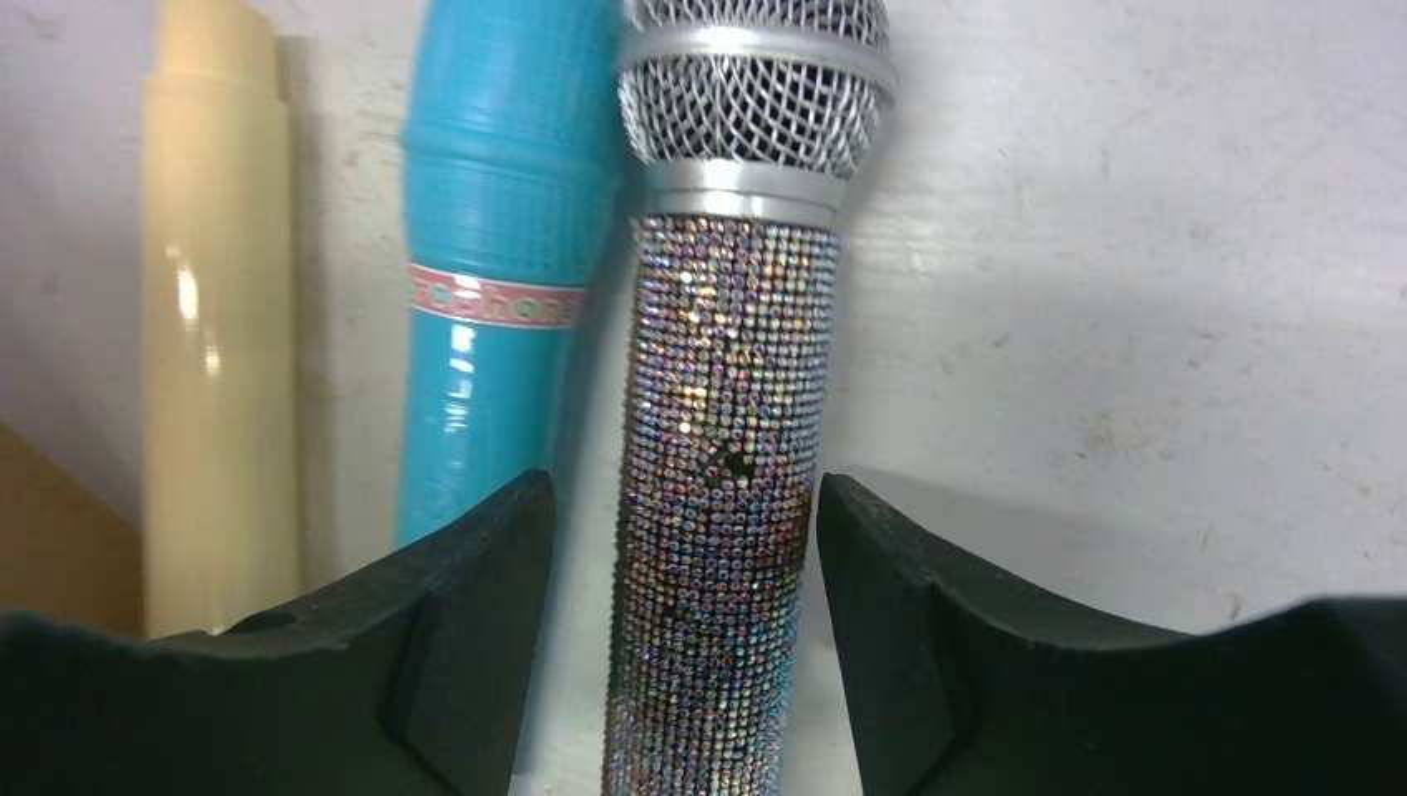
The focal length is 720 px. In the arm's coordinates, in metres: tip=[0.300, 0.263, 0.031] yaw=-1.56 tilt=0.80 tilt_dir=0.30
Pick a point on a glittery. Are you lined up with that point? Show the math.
Glittery: pixel (725, 388)
Going straight down, the gripper lands at: (683, 485)
Error right in the picture ≈ 0.014 m
Error up in the picture ≈ 0.023 m
Picture right, in the arm's axes = (cos(yaw), sin(yaw)) = (cos(-1.56), sin(-1.56)) = (0.011, -1.000)
Picture up, in the arm's axes = (-sin(yaw), cos(yaw)) = (1.000, 0.011)
Move = error right × picture right + error up × picture up = 0.014 × (0.011, -1.000) + 0.023 × (1.000, 0.011) = (0.023, -0.014) m
Target = tip + move = (0.300, 0.263) + (0.023, -0.014) = (0.323, 0.249) m
Length of the move = √(0.023² + (-0.014)²) = 0.027 m
Lined up (within 0.02 m)? 0.027 ≥ 0.02, so no
